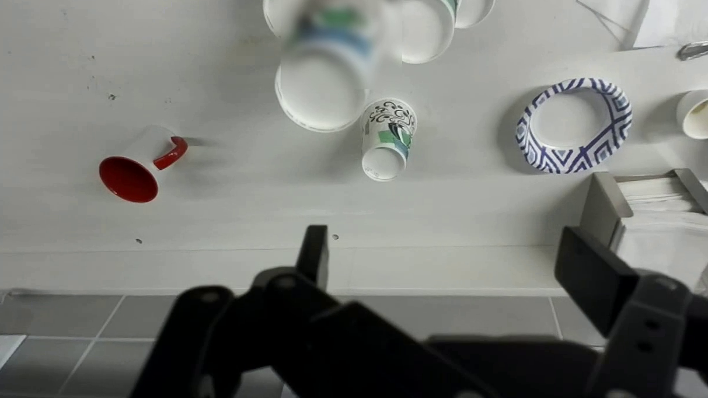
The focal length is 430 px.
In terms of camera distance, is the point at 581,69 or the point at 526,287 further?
the point at 526,287

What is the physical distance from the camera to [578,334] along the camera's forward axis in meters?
0.683

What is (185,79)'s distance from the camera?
65.6 centimetres

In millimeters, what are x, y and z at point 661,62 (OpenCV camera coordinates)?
(406, -180, 561)

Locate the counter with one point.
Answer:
[229,224]

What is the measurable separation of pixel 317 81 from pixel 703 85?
0.584 meters

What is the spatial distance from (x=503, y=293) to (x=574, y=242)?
64.7cm

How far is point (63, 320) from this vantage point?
2.704 ft

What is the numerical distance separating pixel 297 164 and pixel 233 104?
0.140m

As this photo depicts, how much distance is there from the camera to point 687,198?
0.616 metres

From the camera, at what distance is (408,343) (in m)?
0.085

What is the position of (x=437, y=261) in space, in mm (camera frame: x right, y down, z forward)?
(157, 118, 802)

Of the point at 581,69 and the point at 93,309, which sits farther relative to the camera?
the point at 93,309

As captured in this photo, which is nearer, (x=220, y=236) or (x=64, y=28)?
(x=64, y=28)

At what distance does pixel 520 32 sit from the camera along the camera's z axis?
560mm

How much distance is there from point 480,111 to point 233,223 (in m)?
0.502

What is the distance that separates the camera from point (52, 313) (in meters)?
0.841

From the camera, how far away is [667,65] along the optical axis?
1.845ft
